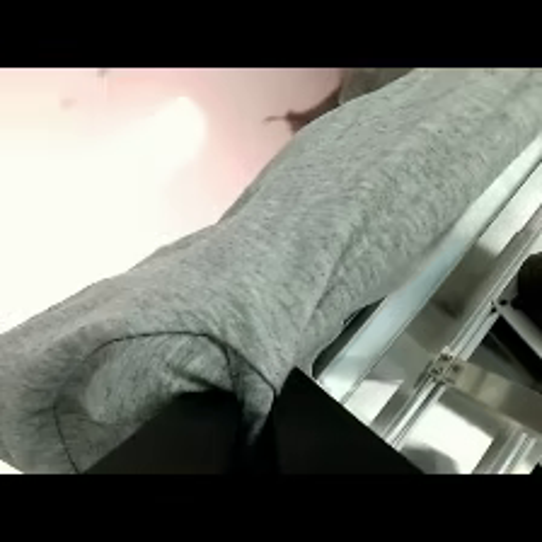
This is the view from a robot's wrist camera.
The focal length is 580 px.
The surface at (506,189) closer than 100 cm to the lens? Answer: yes
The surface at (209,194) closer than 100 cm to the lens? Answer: yes
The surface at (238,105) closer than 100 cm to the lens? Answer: yes
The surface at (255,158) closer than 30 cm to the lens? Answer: no
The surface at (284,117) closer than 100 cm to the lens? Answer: yes
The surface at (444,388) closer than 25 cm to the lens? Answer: no
